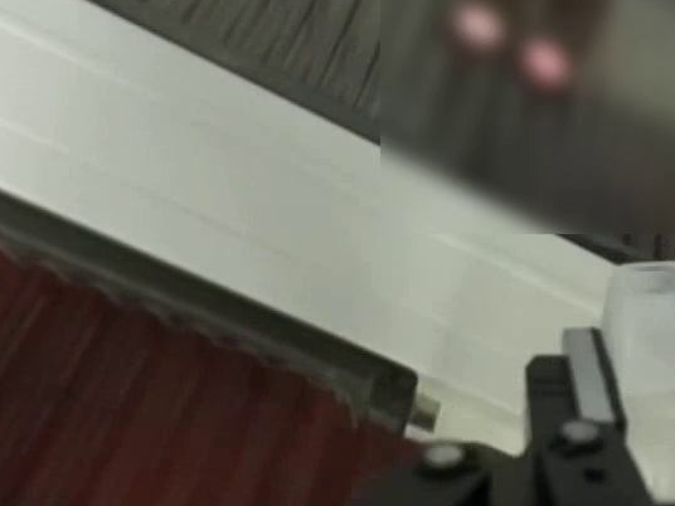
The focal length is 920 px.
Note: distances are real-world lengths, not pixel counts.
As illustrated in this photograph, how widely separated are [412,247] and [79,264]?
76 mm

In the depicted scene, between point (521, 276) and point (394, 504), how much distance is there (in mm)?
138

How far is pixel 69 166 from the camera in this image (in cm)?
21.3

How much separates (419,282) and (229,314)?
47 millimetres

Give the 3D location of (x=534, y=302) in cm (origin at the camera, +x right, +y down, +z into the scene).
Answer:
(5.1, 1.3, 23.6)

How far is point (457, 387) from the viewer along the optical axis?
0.215 meters

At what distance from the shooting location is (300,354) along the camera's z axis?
0.697 feet

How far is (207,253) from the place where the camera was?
213 millimetres

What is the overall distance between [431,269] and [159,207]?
6.5 centimetres

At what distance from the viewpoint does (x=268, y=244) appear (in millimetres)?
219

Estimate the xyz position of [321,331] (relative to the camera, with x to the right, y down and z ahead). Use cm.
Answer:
(-0.3, 1.8, 21.3)

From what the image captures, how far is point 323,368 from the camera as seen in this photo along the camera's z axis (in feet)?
0.700

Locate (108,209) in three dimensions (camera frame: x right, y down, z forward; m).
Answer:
(-0.048, -0.009, 0.210)

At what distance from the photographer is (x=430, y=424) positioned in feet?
0.699

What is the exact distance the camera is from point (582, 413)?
0.132 meters

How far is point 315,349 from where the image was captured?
0.698ft

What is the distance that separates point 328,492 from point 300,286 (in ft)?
0.155
